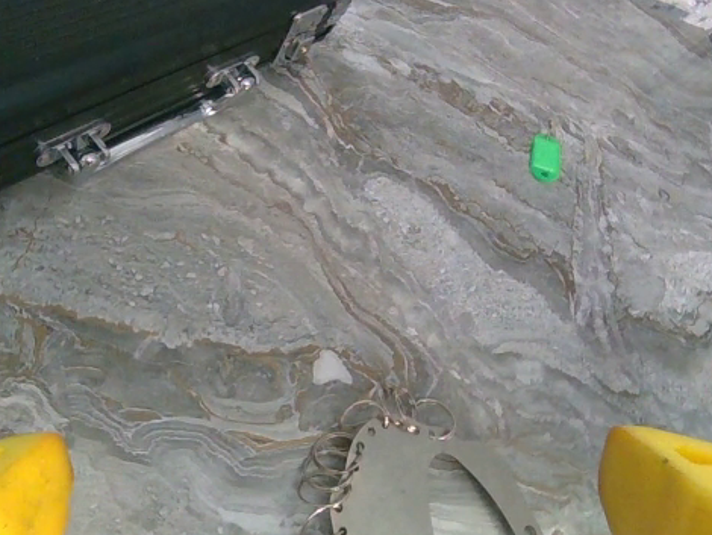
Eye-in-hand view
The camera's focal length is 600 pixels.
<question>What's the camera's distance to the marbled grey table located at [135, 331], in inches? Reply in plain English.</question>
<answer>It's roughly 10.2 in from the lens.</answer>
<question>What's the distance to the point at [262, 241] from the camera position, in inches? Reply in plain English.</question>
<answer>Looks like 12.1 in.</answer>
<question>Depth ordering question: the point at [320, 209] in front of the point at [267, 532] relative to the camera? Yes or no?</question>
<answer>No.</answer>
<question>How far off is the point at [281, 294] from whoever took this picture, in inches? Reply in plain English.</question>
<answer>I'd estimate 11.9 in.</answer>
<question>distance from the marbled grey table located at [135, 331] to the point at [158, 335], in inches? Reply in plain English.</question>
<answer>Best guess: 0.4 in.</answer>
